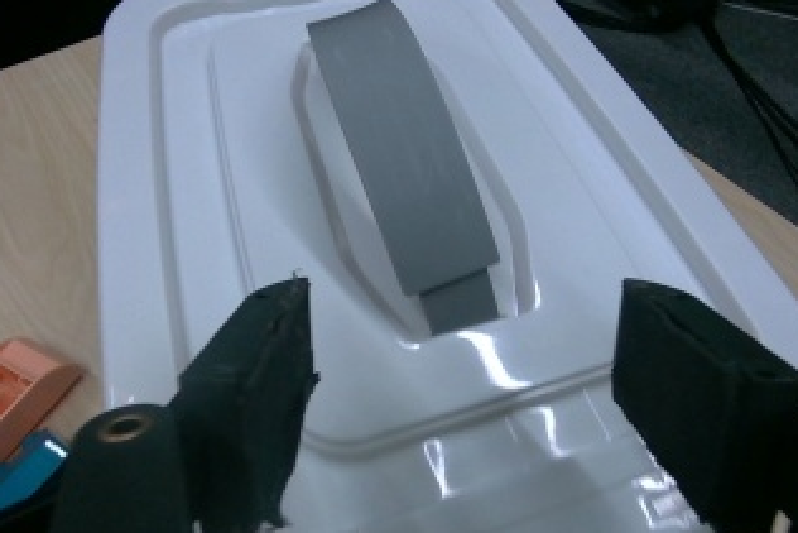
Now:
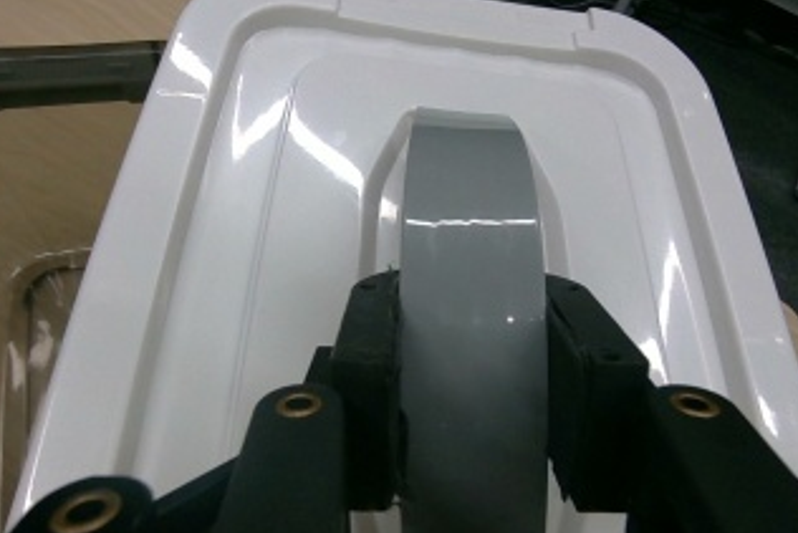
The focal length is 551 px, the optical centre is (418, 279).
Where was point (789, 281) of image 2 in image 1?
out of view
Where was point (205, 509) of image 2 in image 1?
on the gripper
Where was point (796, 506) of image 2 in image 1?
on the gripper
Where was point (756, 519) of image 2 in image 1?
on the gripper
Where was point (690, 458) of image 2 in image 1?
on the gripper
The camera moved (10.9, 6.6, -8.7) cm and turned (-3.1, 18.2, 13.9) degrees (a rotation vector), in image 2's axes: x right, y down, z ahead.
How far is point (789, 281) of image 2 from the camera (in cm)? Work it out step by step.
Match in image 1: out of view, so can't triangulate
Depth by eye ≈ 129.2 cm
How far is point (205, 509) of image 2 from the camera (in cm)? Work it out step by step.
Match in image 1: it moves with the camera, so can't triangulate
Depth by eye ≈ 6.4 cm
